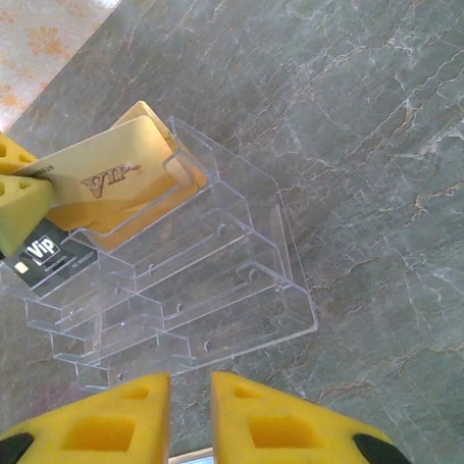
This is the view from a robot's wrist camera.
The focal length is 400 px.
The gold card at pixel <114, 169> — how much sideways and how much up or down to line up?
40 mm to the left / 16 mm up.
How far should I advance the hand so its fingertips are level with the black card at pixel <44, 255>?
Roughly 185 mm.
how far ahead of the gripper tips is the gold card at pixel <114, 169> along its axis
Roughly 132 mm.
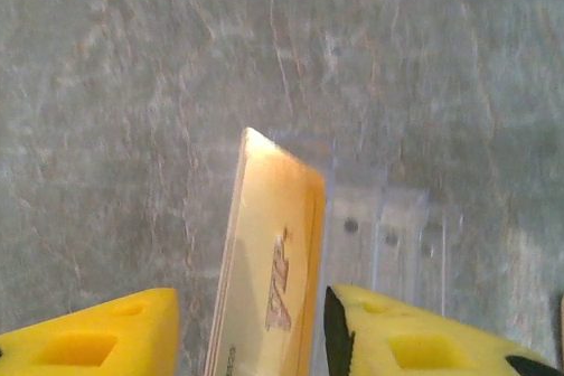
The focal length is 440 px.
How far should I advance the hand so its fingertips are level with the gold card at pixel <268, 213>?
Roughly 48 mm.
